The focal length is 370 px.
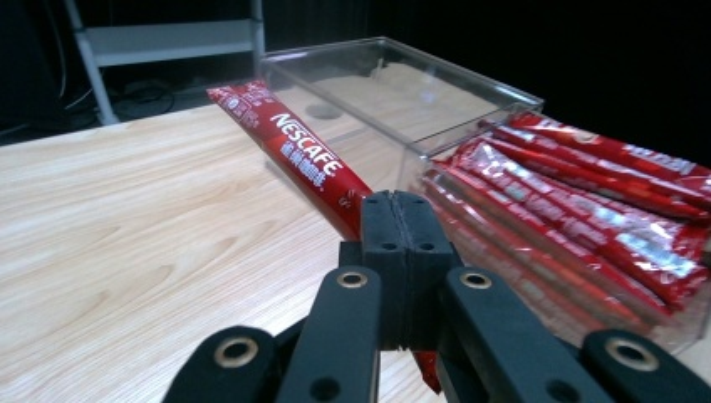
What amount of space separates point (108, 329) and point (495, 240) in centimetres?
23.8

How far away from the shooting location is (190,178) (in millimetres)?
344

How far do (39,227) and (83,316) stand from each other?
0.335 ft

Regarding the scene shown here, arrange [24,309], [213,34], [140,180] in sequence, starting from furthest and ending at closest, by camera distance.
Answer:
[213,34] > [140,180] > [24,309]

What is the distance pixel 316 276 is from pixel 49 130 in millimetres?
1494

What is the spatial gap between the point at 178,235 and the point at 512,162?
253 millimetres

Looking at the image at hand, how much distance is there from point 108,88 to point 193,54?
0.50 meters

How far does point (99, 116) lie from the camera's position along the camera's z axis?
1563mm

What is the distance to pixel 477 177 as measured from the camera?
0.762ft

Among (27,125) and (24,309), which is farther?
(27,125)

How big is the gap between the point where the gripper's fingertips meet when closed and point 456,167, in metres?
0.13

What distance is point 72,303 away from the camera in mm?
232

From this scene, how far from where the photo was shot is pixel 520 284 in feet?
0.67

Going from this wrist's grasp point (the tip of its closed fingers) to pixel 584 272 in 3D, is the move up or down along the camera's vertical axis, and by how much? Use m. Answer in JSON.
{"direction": "down", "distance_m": 0.028}

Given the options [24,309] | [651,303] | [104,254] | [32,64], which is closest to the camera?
[651,303]

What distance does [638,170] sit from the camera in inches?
9.25

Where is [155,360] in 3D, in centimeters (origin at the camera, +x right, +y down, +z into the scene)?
(-11.7, 9.2, 21.0)

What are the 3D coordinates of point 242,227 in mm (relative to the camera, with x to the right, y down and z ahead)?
(-94, 21, 301)

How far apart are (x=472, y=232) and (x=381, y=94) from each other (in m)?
0.25

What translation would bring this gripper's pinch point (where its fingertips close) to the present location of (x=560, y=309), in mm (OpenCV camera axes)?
(99, 49, 77)

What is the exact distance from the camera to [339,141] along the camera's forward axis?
0.882ft

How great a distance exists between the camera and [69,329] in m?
0.22

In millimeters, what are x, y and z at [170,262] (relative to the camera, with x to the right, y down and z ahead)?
(-136, 45, 265)

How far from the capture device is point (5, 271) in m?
0.24

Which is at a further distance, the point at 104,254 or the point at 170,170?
the point at 170,170

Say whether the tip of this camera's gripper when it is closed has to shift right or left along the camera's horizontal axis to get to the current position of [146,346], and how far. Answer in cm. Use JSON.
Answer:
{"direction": "left", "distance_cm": 13.4}

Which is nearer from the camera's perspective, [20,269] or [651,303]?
[651,303]
